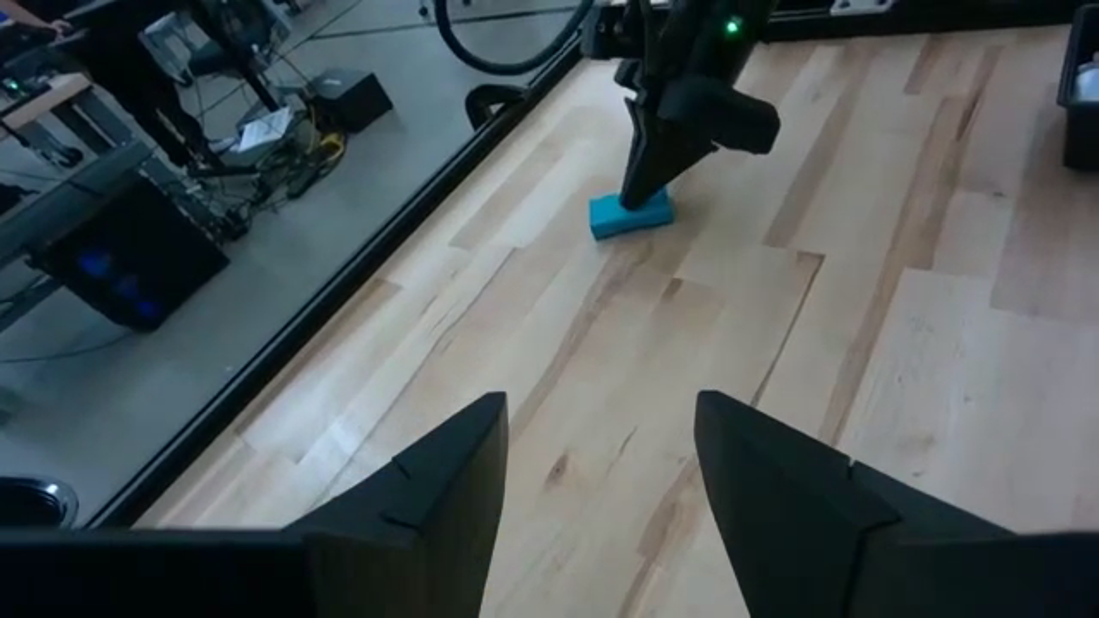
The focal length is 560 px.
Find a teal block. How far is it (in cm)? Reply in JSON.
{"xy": [629, 218], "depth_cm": 42.1}
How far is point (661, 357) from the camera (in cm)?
34.2
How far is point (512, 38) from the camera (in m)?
3.34
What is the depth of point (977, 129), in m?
0.38
